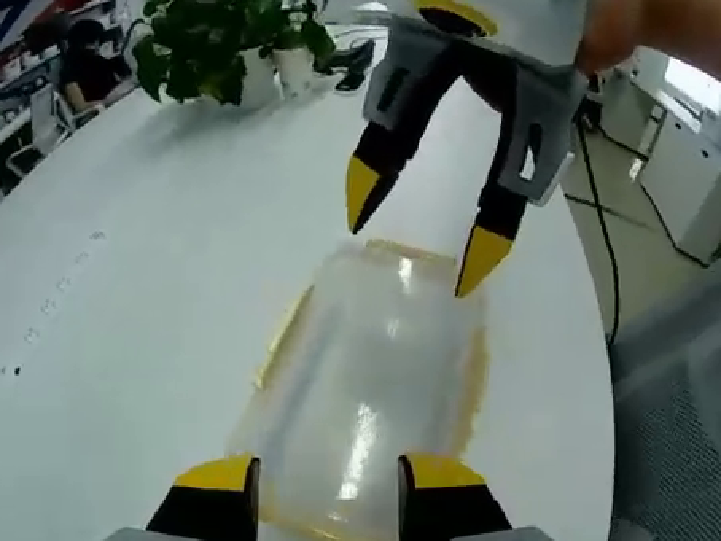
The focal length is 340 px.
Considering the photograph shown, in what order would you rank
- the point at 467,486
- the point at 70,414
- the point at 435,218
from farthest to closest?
the point at 435,218, the point at 70,414, the point at 467,486

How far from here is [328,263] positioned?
0.31 meters

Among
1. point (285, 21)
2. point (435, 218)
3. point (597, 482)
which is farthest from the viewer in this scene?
point (285, 21)

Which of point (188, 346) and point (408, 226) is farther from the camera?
point (408, 226)

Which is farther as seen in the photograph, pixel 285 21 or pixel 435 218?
pixel 285 21

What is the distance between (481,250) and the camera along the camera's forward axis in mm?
165

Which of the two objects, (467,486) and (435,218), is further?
(435,218)

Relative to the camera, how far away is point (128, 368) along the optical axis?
23.7 centimetres

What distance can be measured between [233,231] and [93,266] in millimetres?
194

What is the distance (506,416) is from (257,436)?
0.18 meters

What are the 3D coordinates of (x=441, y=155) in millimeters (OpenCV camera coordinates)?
(115, -164, 450)

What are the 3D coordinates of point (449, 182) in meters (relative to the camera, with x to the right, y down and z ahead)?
(0.112, -0.112, 0.405)

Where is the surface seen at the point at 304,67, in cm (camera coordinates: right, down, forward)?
(-10.0, -38.8, 55.3)

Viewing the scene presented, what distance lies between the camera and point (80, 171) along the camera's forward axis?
50.6 cm

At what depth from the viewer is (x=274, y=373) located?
0.24 m

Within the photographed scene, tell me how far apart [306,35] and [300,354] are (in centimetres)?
56.6

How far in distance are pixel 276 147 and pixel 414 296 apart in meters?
0.32

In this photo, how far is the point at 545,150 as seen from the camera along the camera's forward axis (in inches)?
5.08

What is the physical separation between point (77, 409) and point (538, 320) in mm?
431

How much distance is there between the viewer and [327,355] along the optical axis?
252mm

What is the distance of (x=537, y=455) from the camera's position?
196 millimetres

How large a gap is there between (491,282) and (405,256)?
3.37 inches

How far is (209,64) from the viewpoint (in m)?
0.46
